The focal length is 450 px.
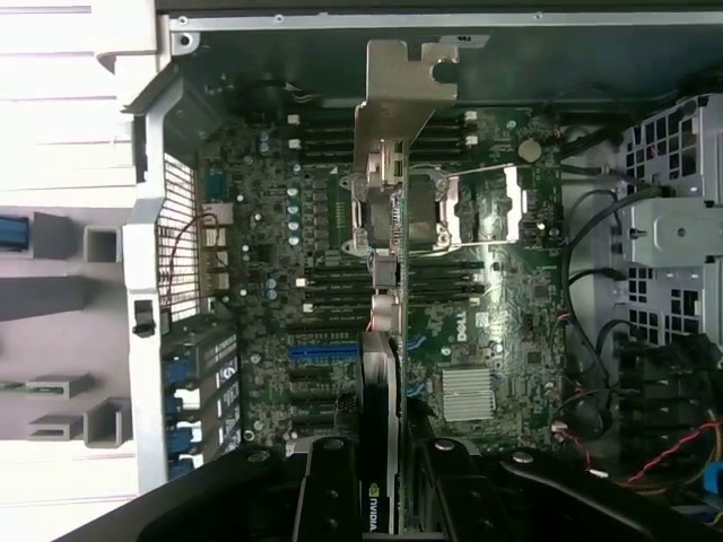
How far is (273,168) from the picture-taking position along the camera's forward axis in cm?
37.9

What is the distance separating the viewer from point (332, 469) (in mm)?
94

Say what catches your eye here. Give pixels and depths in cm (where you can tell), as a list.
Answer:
- gpu (391, 283)
- silver metal end bracket (398, 101): 12.5 cm

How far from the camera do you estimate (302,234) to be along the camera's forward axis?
380mm

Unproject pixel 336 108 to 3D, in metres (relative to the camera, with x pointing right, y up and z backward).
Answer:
(-0.021, 0.142, -0.377)

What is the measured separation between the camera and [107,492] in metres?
0.40

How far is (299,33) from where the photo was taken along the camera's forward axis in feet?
0.78

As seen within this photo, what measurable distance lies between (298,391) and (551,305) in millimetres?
234

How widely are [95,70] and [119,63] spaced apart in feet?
0.69

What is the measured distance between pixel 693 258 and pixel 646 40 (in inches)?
5.98

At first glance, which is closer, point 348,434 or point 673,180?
point 348,434

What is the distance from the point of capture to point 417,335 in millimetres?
386

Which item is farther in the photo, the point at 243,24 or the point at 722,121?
the point at 722,121

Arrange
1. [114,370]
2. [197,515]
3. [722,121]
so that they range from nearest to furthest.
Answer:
[197,515], [722,121], [114,370]

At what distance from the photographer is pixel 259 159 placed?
379 millimetres

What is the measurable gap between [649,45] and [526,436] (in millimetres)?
310

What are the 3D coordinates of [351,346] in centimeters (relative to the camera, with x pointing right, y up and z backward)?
(-0.7, -6.0, -38.2)

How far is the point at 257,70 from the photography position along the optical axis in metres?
0.30
